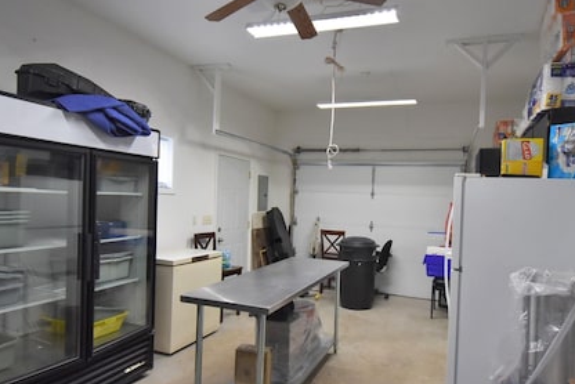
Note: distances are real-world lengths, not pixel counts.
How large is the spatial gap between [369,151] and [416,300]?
2360mm

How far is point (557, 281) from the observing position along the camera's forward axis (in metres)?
1.66

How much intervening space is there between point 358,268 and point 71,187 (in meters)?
3.51

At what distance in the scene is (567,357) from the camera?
1561mm

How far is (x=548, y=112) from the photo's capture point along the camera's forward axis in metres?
2.35

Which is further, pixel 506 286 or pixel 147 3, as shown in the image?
pixel 147 3

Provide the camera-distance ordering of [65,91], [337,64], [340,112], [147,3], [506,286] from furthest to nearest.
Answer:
[340,112] > [337,64] > [147,3] > [65,91] > [506,286]

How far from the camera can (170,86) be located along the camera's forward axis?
4.21m

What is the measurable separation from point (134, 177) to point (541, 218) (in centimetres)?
285

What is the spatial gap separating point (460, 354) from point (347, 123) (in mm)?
4543

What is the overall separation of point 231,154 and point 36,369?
3501mm

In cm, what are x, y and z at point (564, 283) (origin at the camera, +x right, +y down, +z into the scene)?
(121, 40, 163)

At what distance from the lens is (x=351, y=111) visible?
6.16 metres

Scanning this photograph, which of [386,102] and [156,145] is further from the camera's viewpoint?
[386,102]

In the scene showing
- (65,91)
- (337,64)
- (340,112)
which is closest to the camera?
(65,91)

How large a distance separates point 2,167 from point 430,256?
168 inches

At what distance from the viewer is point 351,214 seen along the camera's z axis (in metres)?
6.15

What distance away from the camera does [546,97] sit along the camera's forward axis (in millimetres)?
2325

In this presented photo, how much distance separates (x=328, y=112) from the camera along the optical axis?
20.8 feet

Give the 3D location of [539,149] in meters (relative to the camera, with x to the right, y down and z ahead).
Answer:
(1.38, -0.23, 2.07)

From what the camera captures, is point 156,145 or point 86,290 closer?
point 86,290

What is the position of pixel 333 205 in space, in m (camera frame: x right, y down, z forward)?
(0.77, 0.22, 6.26)

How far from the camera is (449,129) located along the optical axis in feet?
18.3
